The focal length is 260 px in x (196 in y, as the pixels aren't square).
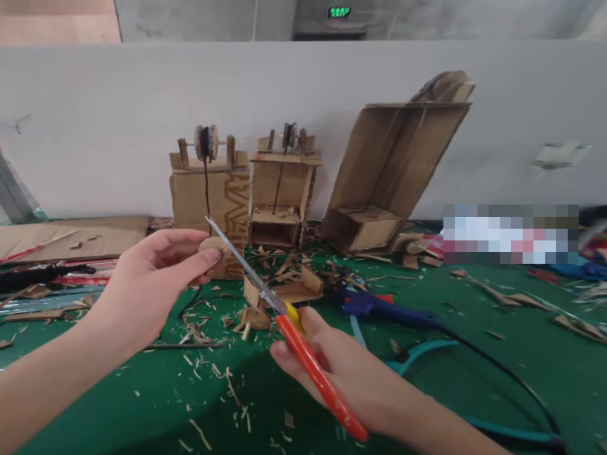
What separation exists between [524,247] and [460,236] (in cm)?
8.9

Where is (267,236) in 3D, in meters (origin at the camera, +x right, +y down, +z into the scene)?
(-0.068, 0.022, 0.511)

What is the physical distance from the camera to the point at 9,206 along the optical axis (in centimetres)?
39.3

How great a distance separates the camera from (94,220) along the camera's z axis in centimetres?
47.7

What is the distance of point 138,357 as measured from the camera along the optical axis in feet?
0.784

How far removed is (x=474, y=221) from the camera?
64.3 cm

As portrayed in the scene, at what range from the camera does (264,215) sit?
48.1cm

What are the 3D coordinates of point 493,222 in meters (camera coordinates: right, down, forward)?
(0.329, -0.010, 0.636)

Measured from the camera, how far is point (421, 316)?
1.247ft

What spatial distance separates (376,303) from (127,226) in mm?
473

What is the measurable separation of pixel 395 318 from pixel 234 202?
0.275 metres

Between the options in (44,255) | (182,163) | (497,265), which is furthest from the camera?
(497,265)

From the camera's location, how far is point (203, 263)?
0.645 ft

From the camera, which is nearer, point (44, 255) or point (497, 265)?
point (44, 255)

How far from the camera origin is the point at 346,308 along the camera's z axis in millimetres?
372

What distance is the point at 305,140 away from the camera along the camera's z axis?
43.5 centimetres

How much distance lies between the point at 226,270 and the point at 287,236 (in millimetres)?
180

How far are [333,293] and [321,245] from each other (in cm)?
17.1

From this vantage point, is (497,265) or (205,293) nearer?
(205,293)

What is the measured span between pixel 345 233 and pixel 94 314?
1.510ft

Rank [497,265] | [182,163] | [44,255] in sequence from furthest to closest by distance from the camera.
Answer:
[497,265] → [44,255] → [182,163]

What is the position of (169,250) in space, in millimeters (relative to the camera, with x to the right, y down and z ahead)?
(-116, 27, 211)
